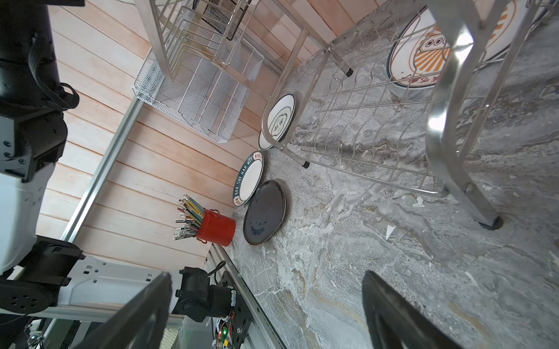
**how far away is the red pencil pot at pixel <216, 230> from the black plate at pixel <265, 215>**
20.3 centimetres

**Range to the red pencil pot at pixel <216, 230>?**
62.9 centimetres

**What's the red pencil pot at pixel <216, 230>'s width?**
11.1 centimetres

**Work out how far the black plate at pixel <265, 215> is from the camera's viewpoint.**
52.1 centimetres

